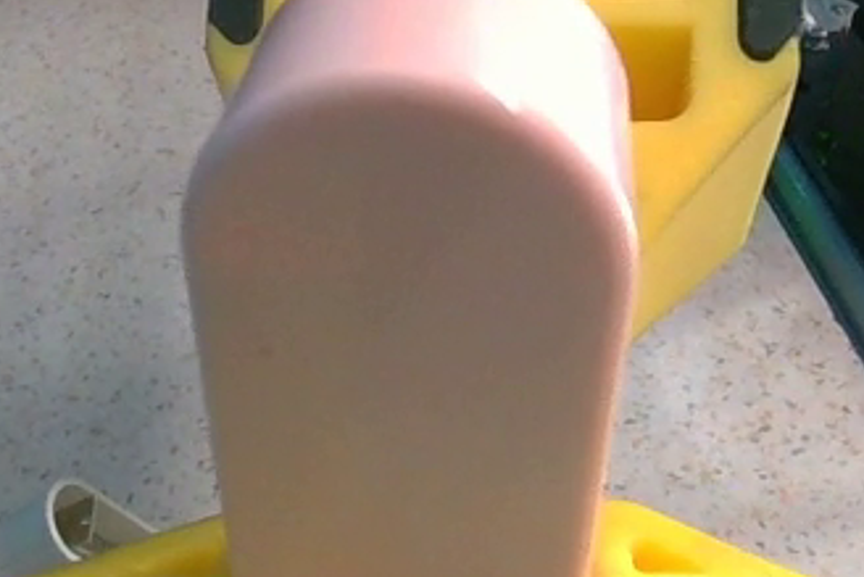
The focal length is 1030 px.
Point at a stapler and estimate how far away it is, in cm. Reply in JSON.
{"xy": [417, 354], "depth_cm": 4.7}
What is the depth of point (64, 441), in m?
0.336
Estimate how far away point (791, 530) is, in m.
0.301
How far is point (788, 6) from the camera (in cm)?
9.9
